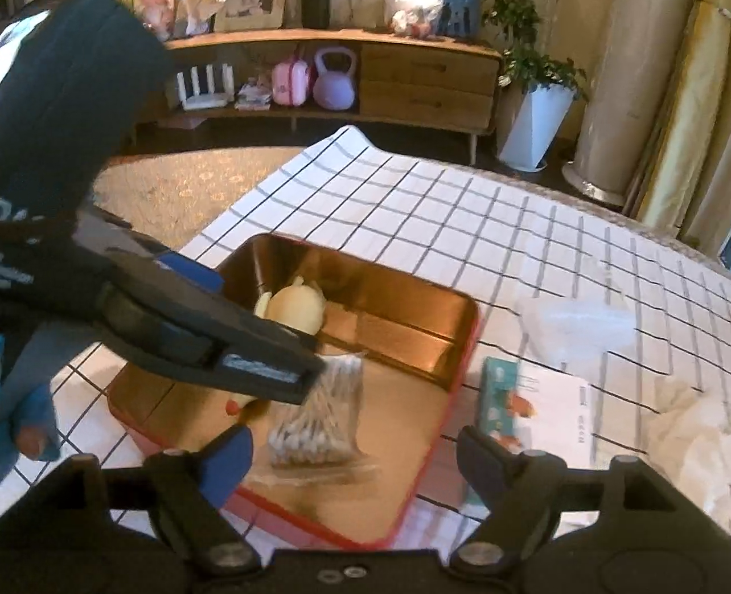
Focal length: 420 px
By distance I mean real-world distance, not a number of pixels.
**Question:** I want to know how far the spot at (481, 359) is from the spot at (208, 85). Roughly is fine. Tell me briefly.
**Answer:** Roughly 73 inches.

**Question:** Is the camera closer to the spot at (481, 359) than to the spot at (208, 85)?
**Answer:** yes

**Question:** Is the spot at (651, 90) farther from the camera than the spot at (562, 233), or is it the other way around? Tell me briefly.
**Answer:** The spot at (651, 90) is the farther one.

